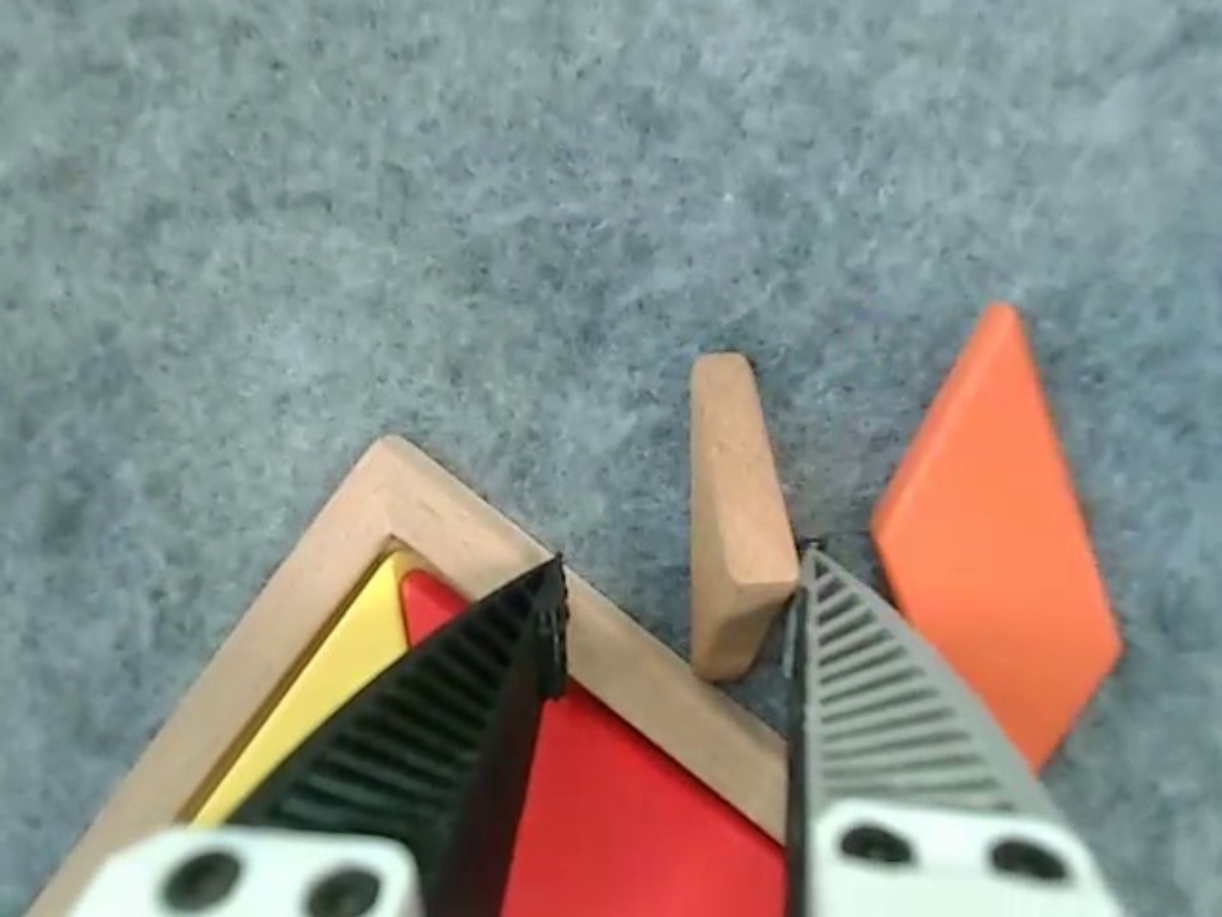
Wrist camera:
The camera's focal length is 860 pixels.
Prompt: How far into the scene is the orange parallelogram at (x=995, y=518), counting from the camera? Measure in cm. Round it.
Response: 11 centimeters

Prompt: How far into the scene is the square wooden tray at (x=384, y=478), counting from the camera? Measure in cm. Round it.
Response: 12 centimeters

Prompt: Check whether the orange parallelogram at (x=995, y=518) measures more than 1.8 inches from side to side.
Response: no

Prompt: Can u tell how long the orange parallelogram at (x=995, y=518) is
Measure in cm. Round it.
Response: 5 centimeters

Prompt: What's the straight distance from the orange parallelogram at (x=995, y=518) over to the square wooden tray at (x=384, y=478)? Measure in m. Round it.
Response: 0.08 meters

